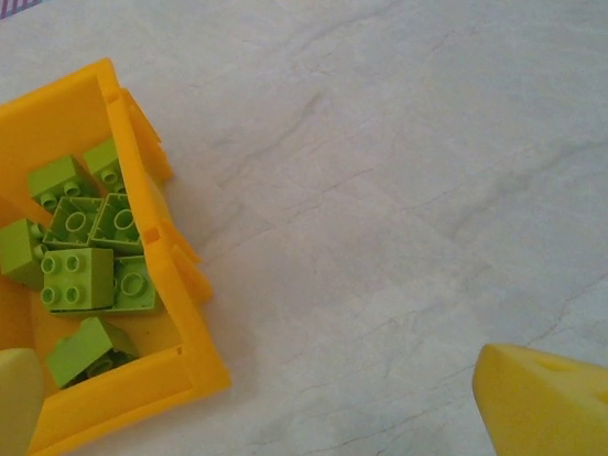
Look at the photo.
Hey, quick question: would one of the green legos be narrow enough for the gripper if the fingers open to 90 mm? Yes
Toward which side of the image, left or right, must the green legos move to be horizontally centred? right
